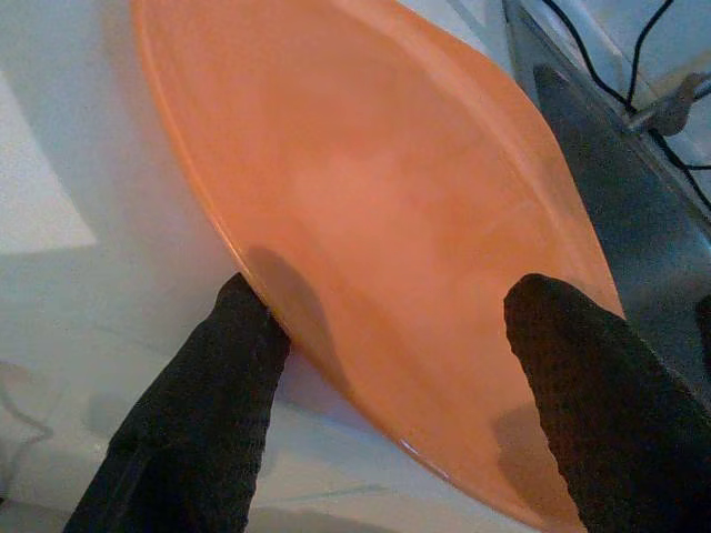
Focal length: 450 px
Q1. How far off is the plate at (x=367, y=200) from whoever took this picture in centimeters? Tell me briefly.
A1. I'd say 15.1cm.

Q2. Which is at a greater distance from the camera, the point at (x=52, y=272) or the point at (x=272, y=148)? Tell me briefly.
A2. The point at (x=272, y=148) is the farther one.

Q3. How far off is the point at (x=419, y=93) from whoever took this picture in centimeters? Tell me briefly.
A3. I'd say 20.4cm.

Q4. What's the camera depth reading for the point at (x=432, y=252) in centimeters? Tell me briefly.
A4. The camera is 16.1cm from the point at (x=432, y=252).

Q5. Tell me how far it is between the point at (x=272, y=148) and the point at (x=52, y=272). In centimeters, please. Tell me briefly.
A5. Around 6.2cm.

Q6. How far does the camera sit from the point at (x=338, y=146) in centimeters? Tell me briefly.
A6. About 15.5cm.

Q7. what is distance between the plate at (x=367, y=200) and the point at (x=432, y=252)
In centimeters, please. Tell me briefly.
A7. It comes to 3.1cm.

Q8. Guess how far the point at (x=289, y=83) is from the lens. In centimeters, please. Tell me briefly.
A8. Estimated at 14.6cm.

